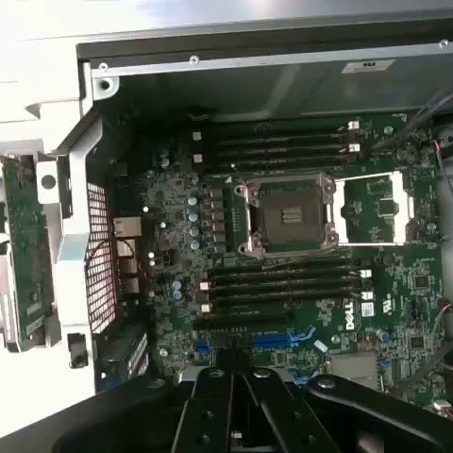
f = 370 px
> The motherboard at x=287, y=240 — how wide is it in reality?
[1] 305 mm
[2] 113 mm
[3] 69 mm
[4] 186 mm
1
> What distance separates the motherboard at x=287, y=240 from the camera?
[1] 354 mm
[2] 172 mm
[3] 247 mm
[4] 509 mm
1
